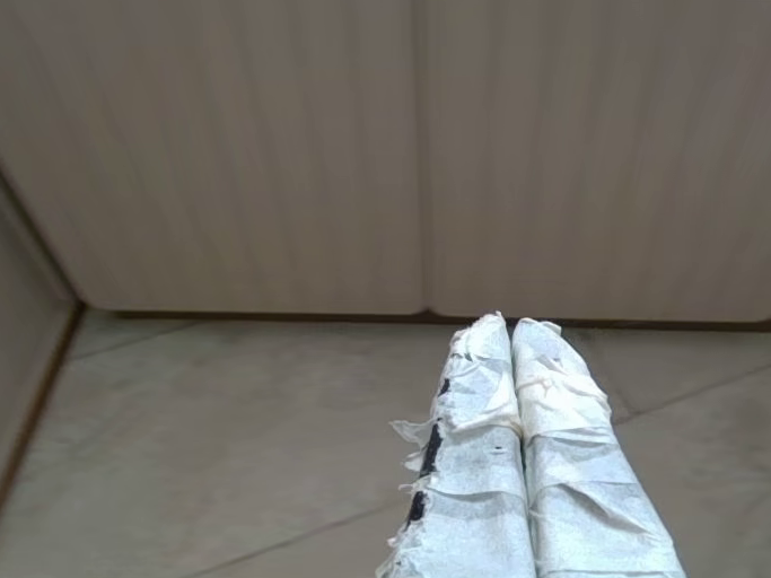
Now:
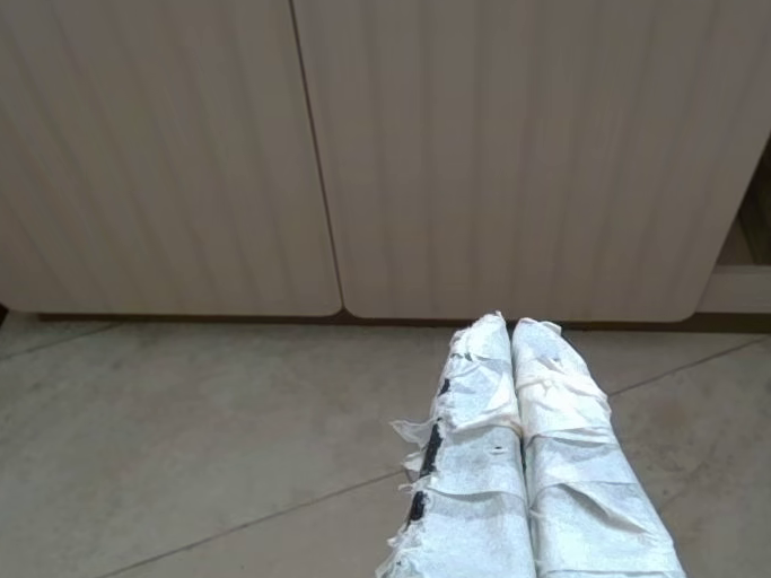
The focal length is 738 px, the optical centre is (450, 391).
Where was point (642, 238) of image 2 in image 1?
[736, 238]
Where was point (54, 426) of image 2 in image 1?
[140, 423]
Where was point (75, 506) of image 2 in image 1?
[166, 503]
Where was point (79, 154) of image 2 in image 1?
[185, 152]
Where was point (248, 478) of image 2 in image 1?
[338, 476]
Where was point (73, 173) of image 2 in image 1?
[177, 171]
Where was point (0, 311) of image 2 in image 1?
[80, 308]
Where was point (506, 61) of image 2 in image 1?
[624, 61]
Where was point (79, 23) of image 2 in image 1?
[204, 21]
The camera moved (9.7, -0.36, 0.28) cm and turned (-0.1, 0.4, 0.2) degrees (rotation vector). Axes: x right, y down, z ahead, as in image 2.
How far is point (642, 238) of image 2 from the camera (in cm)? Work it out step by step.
In image 1: (736, 238)
Lens distortion: small
With the camera's turn undone = (736, 238) rotated by (0.1, -0.4, -0.2) degrees = (730, 236)
Disparity in x = 730 - 642 = 88 px
Pixels from centre = 730 - 450 = 280 px
Depth = (focal length * move right - pixels from centre * move ahead) / disparity = (738 * 9.7 - 280 * 0.28) / 88 = (7158.6 - 78.4) / 88 = 7080.2 / 88 = 80.5 cm
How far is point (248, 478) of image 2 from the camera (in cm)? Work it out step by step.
In image 1: (338, 476)
Lens distortion: small
With the camera's turn undone = (338, 476) rotated by (0.1, -0.4, -0.2) degrees = (333, 475)
Disparity in x = 333 - 248 = 85 px
Pixels from centre = 333 - 450 = -117 px
Depth = (focal length * move right - pixels from centre * move ahead) / disparity = (738 * 9.7 - (-117) * 0.28) / 85 = (7158.6 - (-32.76)) / 85 = 7191.36 / 85 = 84.6 cm
